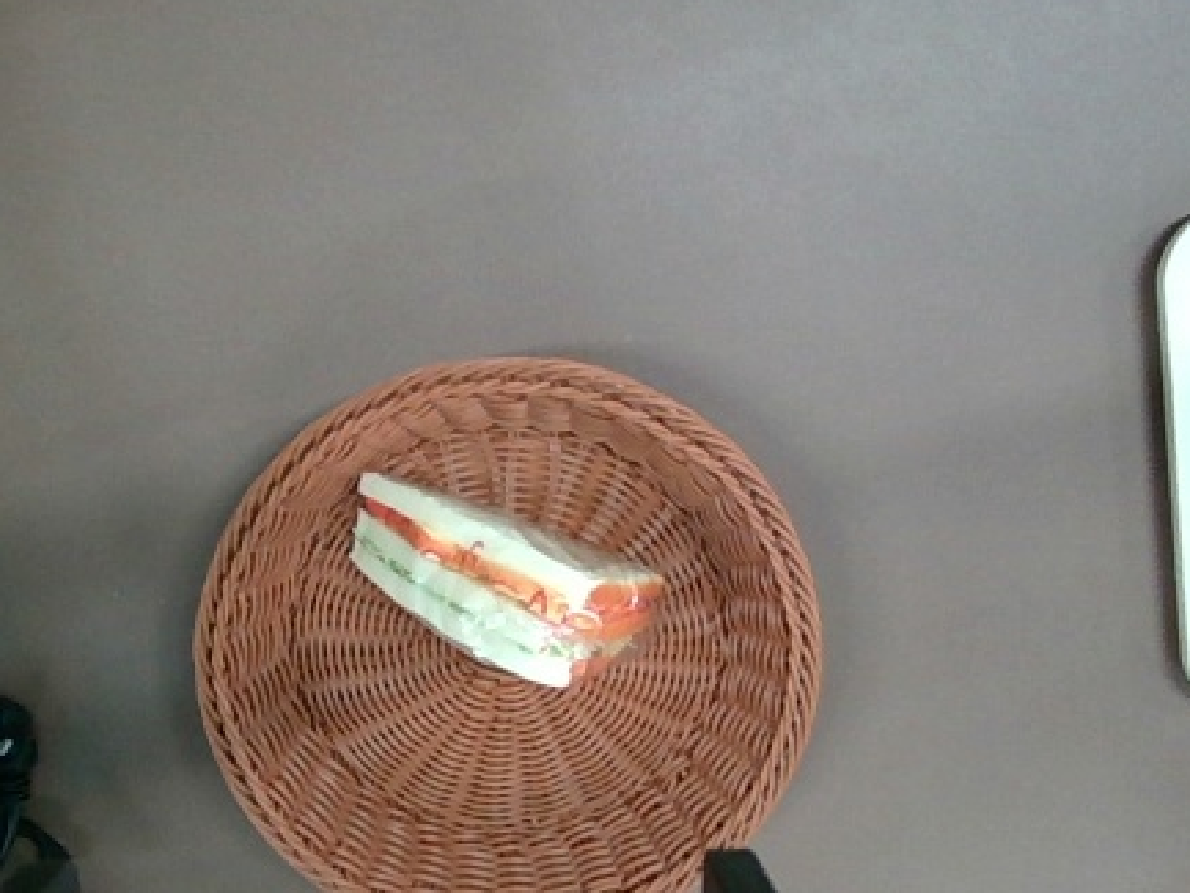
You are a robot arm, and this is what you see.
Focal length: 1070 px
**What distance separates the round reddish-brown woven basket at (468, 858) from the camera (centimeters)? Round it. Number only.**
56

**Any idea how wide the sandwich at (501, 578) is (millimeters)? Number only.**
58

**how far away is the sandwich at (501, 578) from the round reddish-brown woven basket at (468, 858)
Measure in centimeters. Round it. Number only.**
20

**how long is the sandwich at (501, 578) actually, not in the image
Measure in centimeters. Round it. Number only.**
14

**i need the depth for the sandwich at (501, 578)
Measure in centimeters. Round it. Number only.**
44

